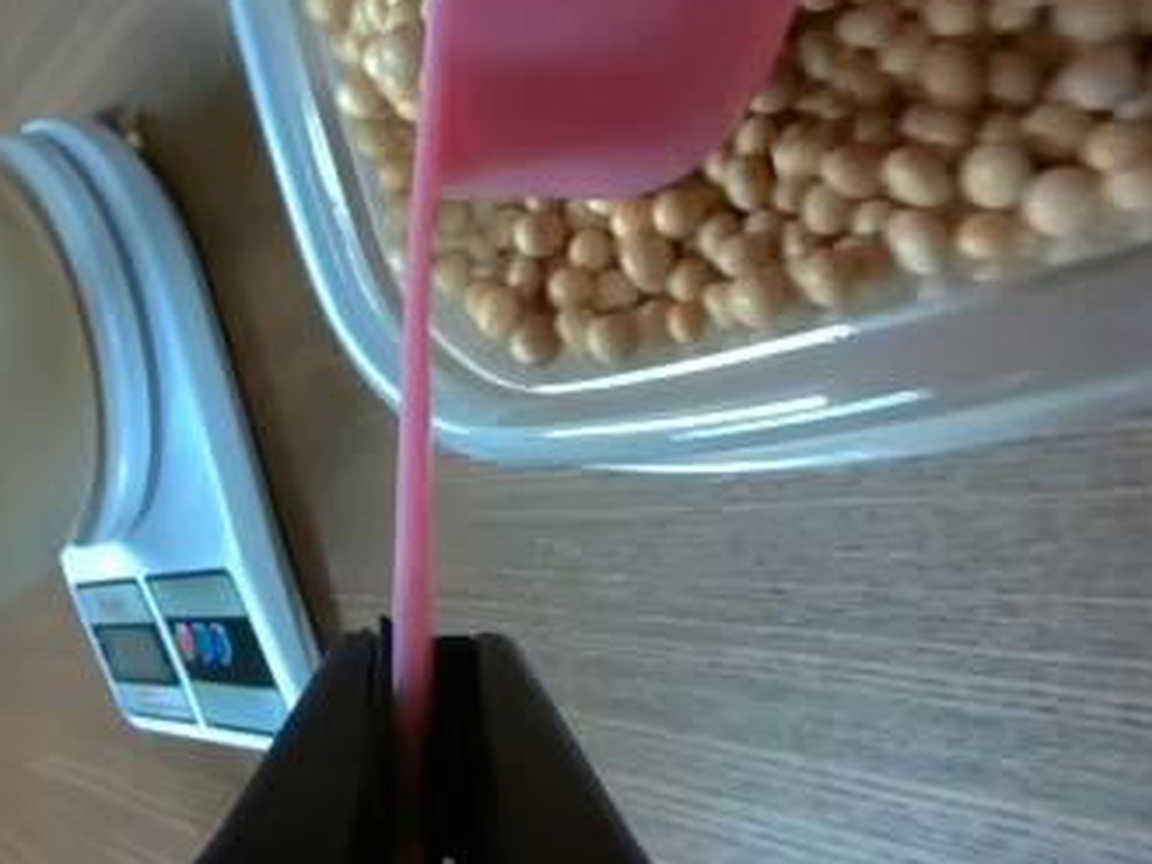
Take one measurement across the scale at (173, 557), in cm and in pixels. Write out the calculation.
Actual size ≈ 21.1 cm
Edge pixels: (40, 125), (231, 743)
Size in pixels = √((231 − 40)² + (743 − 125)²) = 647 px
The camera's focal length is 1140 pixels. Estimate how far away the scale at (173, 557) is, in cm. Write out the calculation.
Depth = focal length × actual size ÷ size in pixels = 1140 × 21.1 ÷ 647 = 37.2 cm
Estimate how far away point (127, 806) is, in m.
0.506
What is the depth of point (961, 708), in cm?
18.2
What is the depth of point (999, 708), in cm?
17.7
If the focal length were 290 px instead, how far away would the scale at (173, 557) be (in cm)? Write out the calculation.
Depth = focal length × actual size ÷ size in pixels = 290 × 21.1 ÷ 647 = 9.5 cm
